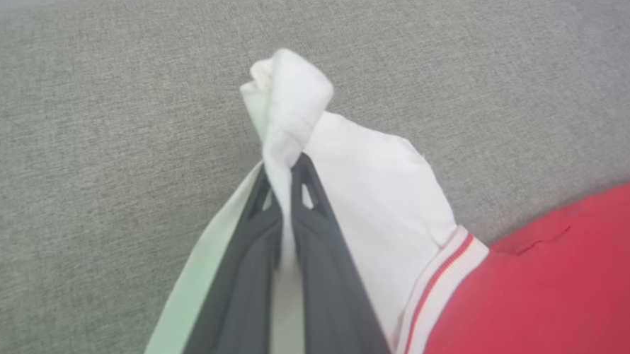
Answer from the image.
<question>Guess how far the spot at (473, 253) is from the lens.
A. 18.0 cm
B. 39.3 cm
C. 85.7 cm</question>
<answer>A.</answer>
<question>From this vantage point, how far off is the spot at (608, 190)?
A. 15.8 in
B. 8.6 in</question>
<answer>B.</answer>
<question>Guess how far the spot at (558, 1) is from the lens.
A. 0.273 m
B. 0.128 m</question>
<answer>A.</answer>
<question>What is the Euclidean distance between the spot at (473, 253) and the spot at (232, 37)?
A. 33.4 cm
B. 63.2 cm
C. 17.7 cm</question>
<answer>C.</answer>
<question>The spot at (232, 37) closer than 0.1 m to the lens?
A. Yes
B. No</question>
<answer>B.</answer>
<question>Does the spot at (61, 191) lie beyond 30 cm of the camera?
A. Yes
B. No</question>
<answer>B.</answer>
